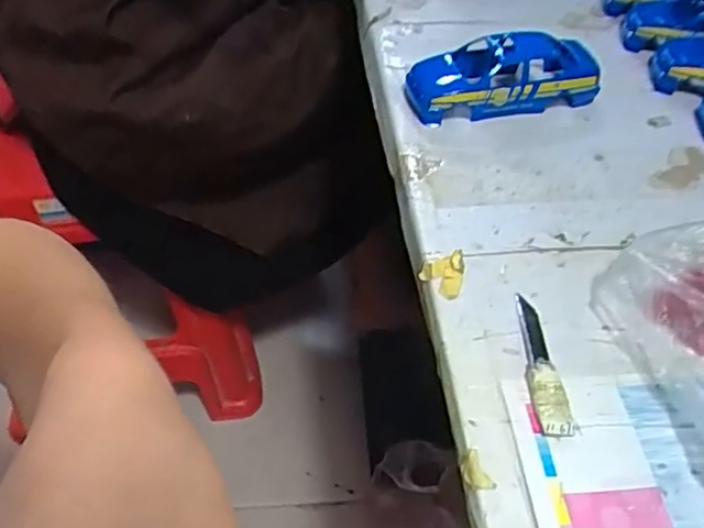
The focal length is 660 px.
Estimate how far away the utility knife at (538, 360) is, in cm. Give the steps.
Edges: (517, 294), (561, 437)
Real size parallel to the image plane ~ 7.2 cm
Apparent size = sqrt((561 - 517)**2 + (437 - 294)**2) = 150 px
Distance from the camera = focal length * real size / apparent size = 660 * 7.2 / 150 = 31.7 cm
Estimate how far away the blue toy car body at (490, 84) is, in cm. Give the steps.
Edges: (404, 88), (598, 64)
Real size parallel to the image plane ~ 13.9 cm
Apparent size = sqrt((598 - 404)**2 + (88 - 64)**2) = 195 px
Distance from the camera = focal length * real size / apparent size = 660 * 13.9 / 195 = 47.0 cm
